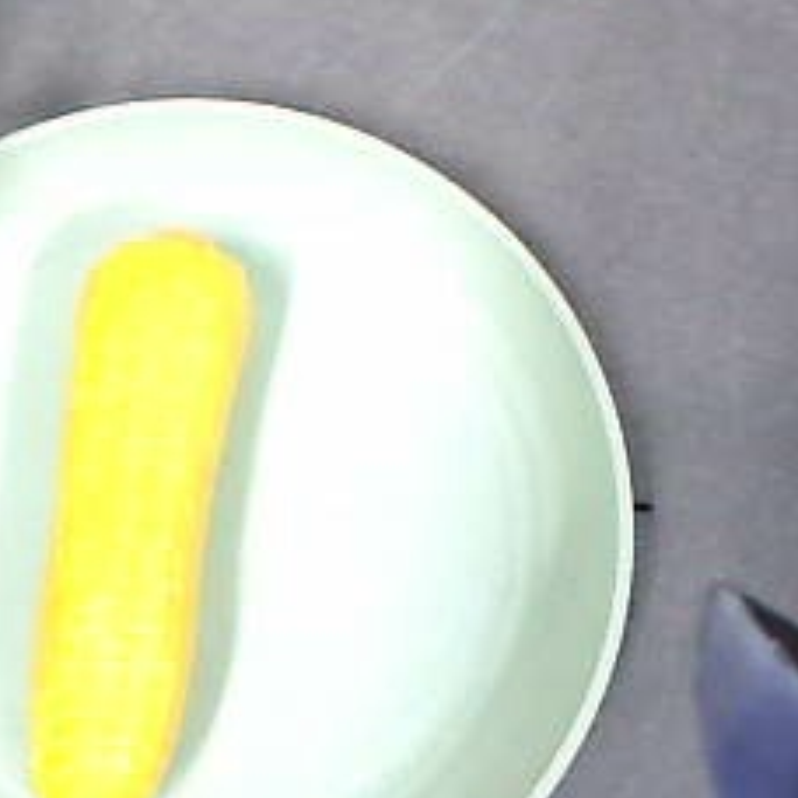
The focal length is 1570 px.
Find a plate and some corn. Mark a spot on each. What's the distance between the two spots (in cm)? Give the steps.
Plate: at (470, 540), depth ≈ 37.3 cm
Corn: at (141, 516), depth ≈ 33.9 cm
Gap across the image ≈ 7.6 cm
Depth gap = 37.3 − 33.9 = 3.4 cm
Straight-line distance = √(gap across the image² + depth gap²) = √(7.6² + 3.4²) = 8.3 cm
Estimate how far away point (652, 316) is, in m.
0.399
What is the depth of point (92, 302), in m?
0.360
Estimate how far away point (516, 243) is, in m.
0.375
